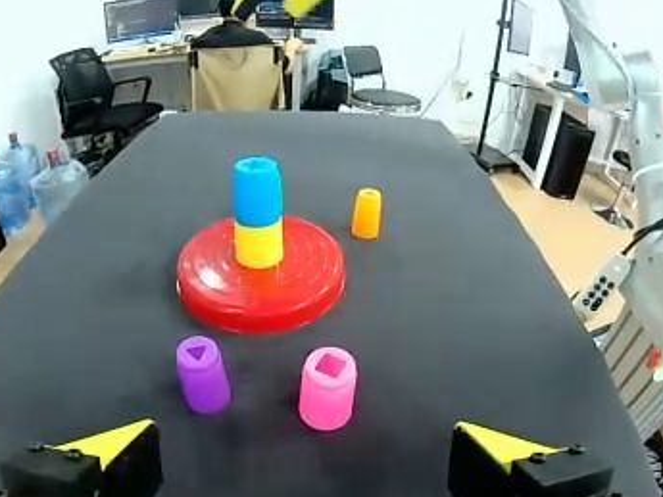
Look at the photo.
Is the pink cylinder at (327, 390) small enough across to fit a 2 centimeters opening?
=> no
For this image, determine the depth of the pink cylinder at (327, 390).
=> about 10.2 inches
